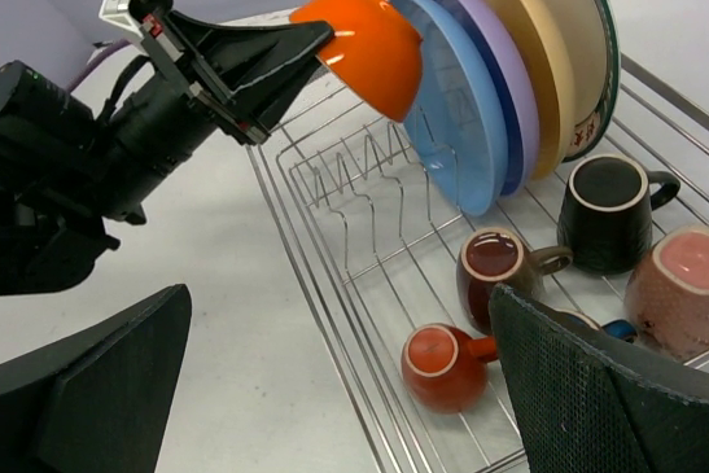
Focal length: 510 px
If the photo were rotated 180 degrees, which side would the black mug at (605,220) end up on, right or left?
Left.

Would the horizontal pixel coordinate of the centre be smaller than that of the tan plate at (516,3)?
Yes.

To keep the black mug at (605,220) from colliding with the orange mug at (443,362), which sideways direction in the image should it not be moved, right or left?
Left.

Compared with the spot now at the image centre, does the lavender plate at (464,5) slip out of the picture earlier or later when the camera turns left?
Earlier.

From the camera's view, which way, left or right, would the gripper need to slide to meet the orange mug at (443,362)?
Right.

